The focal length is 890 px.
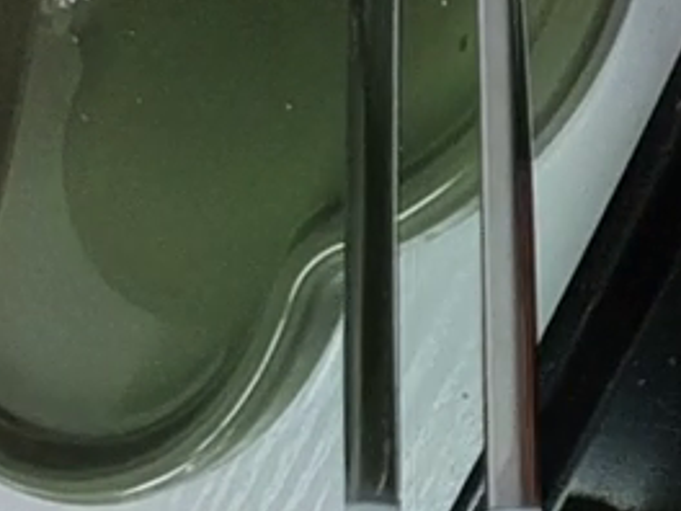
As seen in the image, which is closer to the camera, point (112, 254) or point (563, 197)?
point (563, 197)

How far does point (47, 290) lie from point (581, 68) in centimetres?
14.6

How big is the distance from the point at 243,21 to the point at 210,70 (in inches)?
0.55

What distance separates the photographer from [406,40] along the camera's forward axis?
181 millimetres

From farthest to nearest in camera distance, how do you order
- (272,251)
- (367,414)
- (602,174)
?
(272,251)
(602,174)
(367,414)

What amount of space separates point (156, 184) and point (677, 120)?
0.12m

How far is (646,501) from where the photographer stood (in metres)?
0.17

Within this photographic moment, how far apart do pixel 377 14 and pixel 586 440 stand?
131mm

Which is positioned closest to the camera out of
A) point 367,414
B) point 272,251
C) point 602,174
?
point 367,414

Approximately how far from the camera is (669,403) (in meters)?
0.17

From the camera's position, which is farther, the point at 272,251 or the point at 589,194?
the point at 272,251

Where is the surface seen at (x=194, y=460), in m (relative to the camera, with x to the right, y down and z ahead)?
(-0.034, 0.047, 0.200)

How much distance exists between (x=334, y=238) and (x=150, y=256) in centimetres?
5.1

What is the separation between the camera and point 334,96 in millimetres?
191

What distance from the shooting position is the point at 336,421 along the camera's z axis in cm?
20.0

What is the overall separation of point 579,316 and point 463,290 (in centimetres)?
3.7

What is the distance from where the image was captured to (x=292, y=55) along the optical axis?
19.5 centimetres

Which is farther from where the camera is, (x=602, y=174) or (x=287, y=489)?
(x=287, y=489)

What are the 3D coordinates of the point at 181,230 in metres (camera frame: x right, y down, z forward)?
(-0.038, -0.006, 0.210)

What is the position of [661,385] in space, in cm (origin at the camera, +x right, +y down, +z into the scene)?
(6.5, 2.7, 17.1)

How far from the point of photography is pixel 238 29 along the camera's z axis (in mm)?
201

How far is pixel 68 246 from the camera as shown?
8.81 inches

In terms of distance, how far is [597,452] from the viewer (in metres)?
0.18
